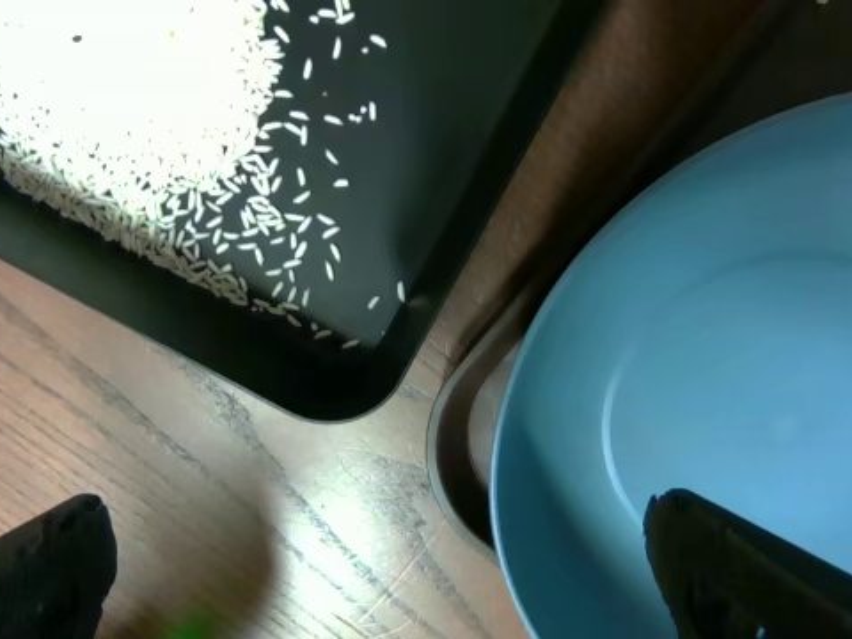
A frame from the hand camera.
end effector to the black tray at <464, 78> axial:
0.129 m
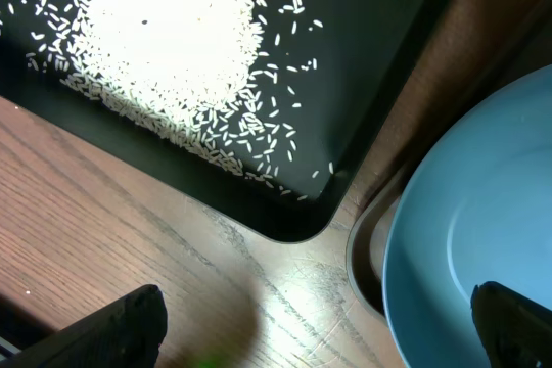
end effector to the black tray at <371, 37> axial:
0.130 m
